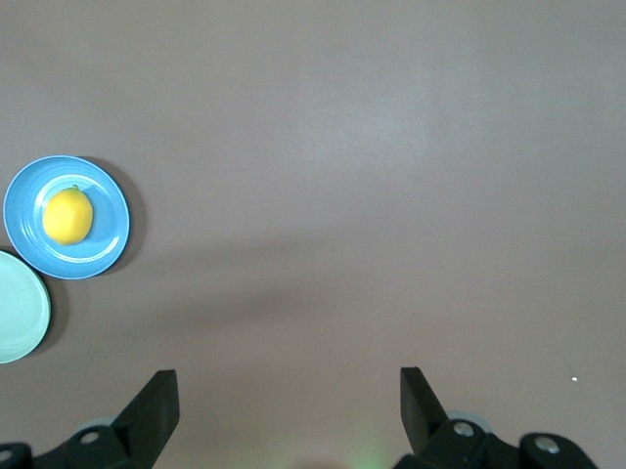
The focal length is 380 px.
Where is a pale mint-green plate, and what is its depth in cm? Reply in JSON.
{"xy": [24, 300], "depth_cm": 63.7}
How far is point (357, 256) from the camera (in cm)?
62.8
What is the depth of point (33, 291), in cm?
63.3
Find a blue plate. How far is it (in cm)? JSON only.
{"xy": [83, 259], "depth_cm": 62.4}
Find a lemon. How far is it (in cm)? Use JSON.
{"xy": [68, 212], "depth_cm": 56.1}
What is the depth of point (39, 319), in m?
0.64
